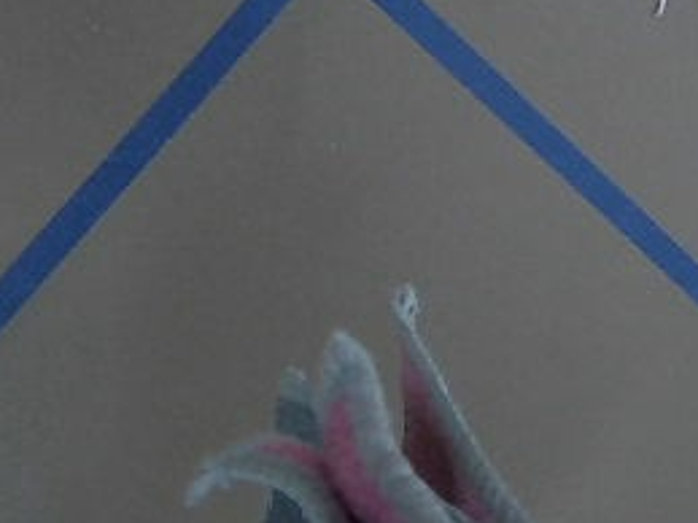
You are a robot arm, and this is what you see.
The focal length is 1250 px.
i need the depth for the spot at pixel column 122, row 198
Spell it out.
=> Thirty-six centimetres.
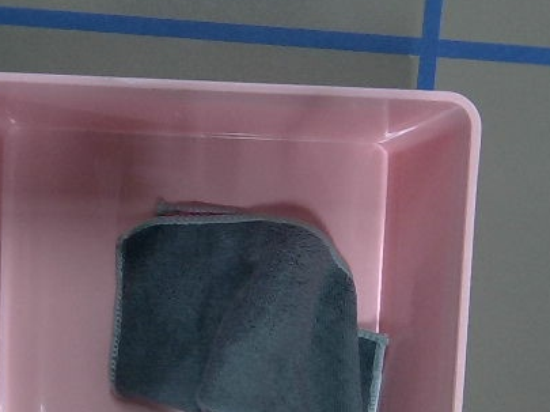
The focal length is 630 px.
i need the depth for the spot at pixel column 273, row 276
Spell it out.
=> Thirty-four centimetres.
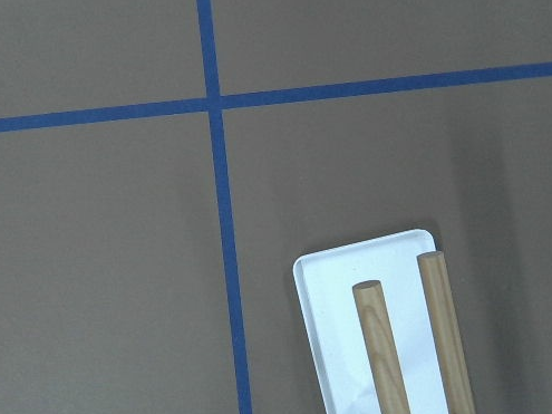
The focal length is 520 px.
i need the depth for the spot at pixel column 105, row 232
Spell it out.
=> Thirty-eight centimetres.
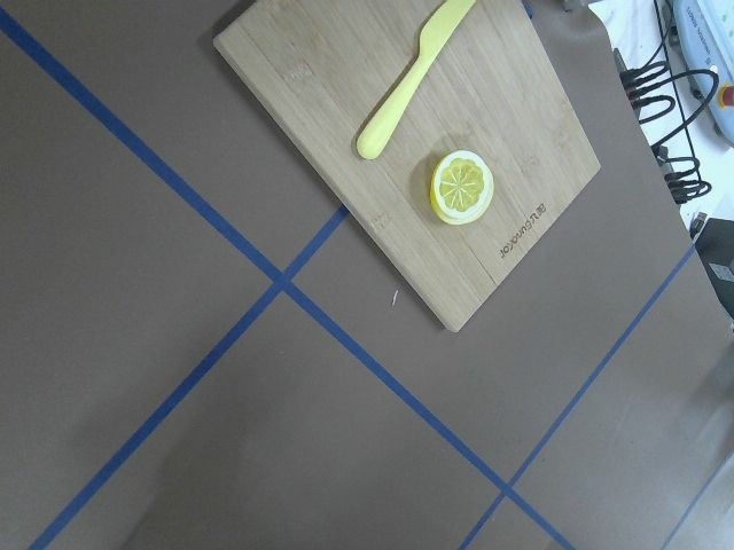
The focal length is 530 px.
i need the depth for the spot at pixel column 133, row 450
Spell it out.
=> Forty-two centimetres.
